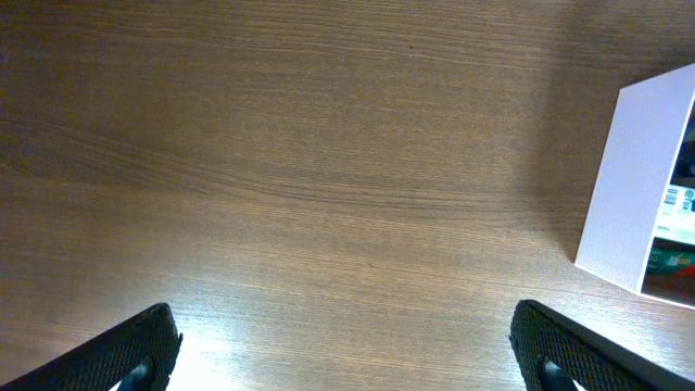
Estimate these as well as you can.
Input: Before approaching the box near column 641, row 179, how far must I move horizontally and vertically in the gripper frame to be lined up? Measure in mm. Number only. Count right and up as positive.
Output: [252, -47]
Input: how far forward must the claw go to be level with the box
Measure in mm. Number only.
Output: 207
